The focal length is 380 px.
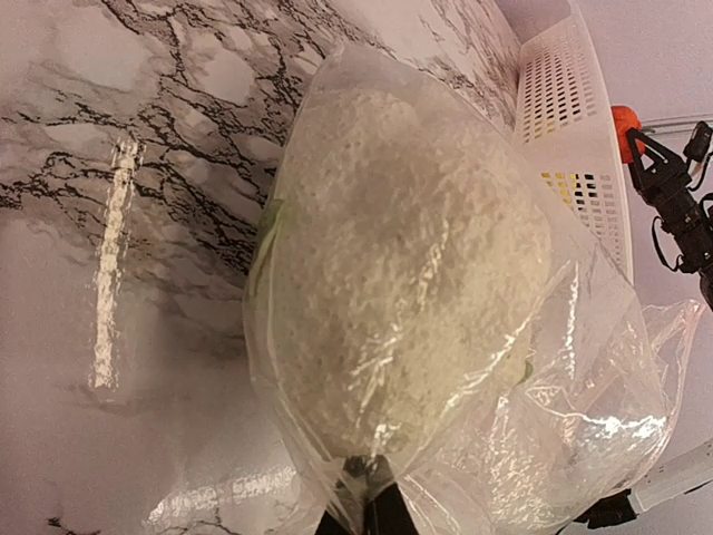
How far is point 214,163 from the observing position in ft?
0.35

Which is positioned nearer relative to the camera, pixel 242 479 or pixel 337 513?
pixel 337 513

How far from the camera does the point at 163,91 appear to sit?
0.09m

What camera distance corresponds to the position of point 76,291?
0.08m

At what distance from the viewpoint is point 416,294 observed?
8.0 cm

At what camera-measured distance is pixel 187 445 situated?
95 millimetres

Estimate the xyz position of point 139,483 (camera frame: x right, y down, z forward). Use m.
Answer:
(-0.063, 0.059, 0.082)

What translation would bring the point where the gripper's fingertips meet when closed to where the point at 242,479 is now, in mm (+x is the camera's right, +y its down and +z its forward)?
(-41, 15, 15)

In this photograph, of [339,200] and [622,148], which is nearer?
[339,200]

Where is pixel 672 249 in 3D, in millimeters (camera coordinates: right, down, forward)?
(669, -56, 624)

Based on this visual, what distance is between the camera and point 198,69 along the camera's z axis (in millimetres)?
102

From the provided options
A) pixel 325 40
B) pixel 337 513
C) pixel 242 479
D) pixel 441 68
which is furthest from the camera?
pixel 441 68

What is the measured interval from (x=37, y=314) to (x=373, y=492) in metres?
0.09

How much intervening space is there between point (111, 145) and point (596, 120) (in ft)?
1.03

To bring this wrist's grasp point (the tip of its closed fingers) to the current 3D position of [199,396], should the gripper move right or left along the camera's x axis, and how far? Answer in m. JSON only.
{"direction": "left", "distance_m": 0.050}

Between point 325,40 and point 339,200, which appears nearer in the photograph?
point 339,200

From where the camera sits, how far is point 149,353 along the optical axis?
90 millimetres

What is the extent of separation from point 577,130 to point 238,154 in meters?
0.27

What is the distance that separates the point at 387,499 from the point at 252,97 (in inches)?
5.05

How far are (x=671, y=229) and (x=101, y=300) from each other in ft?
1.87

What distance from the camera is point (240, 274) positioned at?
114mm

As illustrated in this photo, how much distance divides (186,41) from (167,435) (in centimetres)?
12.3

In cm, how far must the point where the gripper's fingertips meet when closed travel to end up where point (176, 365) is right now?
6.1

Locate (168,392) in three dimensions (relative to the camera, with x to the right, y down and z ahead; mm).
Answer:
(-55, 33, 93)

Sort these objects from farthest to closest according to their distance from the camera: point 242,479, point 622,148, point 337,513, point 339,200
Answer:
point 622,148 → point 242,479 → point 339,200 → point 337,513

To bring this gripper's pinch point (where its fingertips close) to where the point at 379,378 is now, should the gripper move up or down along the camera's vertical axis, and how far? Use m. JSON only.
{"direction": "up", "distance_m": 0.032}

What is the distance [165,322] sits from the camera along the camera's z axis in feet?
0.31
